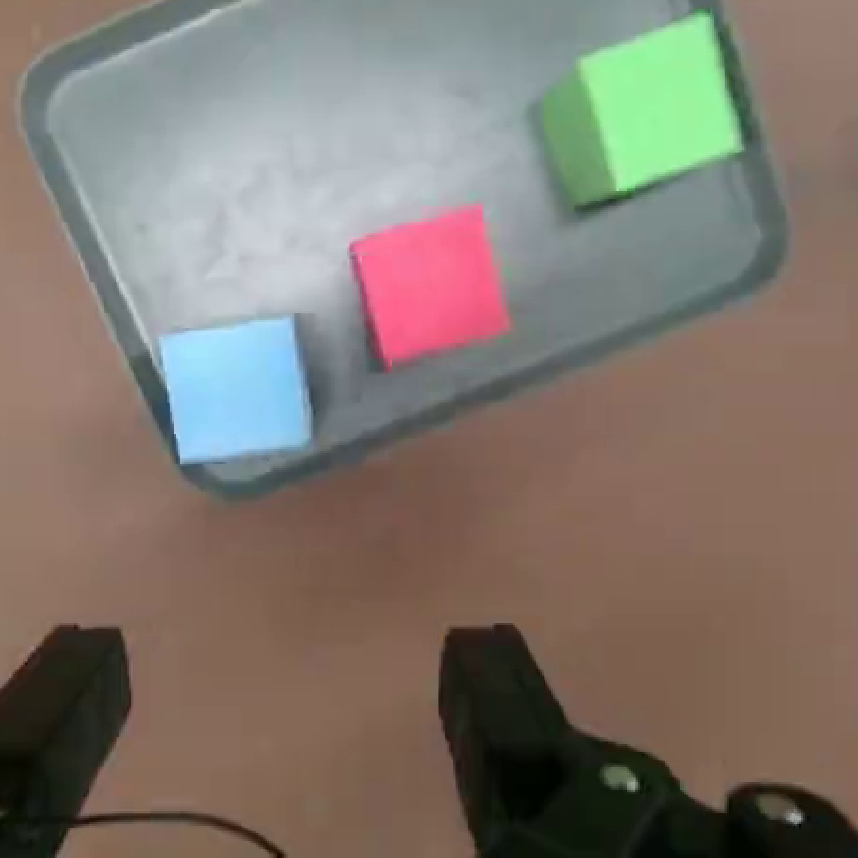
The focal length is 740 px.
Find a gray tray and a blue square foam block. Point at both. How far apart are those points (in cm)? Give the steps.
Gray tray: at (317, 99), depth ≈ 37.4 cm
Blue square foam block: at (237, 379), depth ≈ 33.8 cm
Offset across the image ≈ 15.0 cm
Depth offset = 37.4 − 33.8 = 3.6 cm
Distance = √(offset across the image² + depth offset²) = √(15.0² + 3.6²) = 15.4 cm
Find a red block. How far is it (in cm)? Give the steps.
Location: (430, 279)
Opposite edges: (366, 304), (496, 269)
Apparent span = √((496 − 366)² + (304 − 269)²) = 135 px
Actual span ≈ 6.0 cm
Depth = focal length × actual span / apparent span = 740 × 6.0 / 135 = 32.9 cm
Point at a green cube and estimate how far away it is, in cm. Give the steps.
Location: (641, 114)
Opposite edges: (549, 144), (725, 80)
Apparent span = √((725 − 549)² + (144 − 80)²) = 187 px
Actual span ≈ 8.2 cm
Depth = focal length × actual span / apparent span = 740 × 8.2 / 187 = 32.4 cm
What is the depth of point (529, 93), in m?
0.38
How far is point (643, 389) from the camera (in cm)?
40.4
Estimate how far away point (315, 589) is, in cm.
41.7
